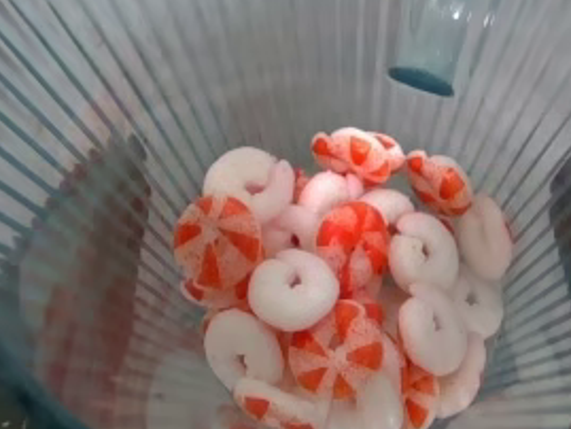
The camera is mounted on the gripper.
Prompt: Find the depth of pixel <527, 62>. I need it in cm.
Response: 12.7 centimetres.

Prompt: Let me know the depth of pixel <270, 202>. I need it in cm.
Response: 12.8 centimetres.

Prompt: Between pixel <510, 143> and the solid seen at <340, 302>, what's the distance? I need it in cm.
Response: 4.8 centimetres.

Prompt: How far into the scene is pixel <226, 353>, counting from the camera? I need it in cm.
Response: 12.1 centimetres.

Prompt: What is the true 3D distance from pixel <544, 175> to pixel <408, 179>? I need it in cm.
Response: 2.5 centimetres.

